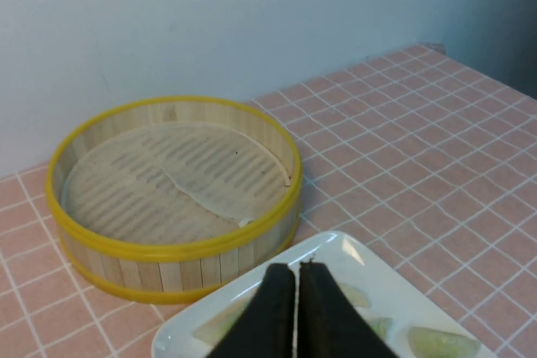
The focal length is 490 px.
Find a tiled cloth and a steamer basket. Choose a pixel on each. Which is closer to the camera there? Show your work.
Tiled cloth: at (474, 183), depth ~ 65.5 cm
Steamer basket: at (174, 183), depth ~ 54.5 cm
Depths: 54.5 < 65.5
Closer to the camera: steamer basket
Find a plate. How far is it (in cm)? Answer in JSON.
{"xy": [359, 269], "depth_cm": 49.2}
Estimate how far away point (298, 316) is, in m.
0.109
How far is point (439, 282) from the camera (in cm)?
51.2
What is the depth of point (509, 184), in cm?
66.0
